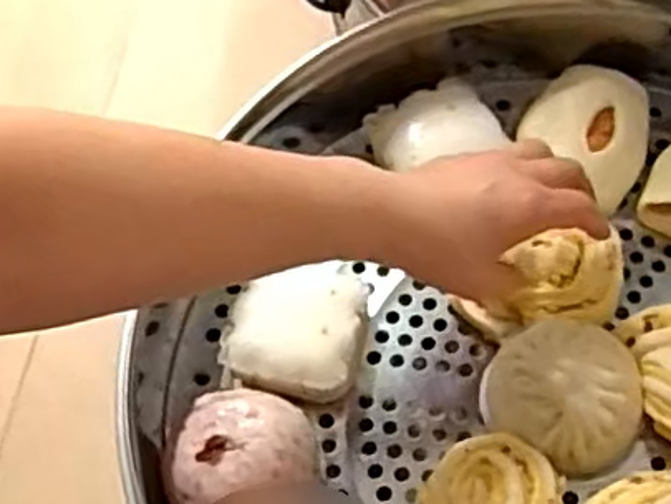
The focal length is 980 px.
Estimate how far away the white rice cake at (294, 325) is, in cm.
61.0
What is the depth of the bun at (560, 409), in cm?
57.2
